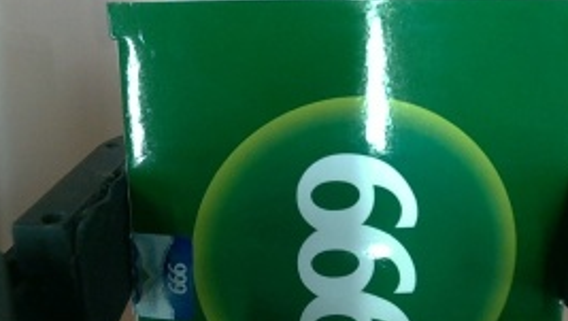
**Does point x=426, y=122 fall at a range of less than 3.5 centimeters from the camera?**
no

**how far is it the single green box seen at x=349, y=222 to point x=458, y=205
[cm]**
around 1.7 centimeters

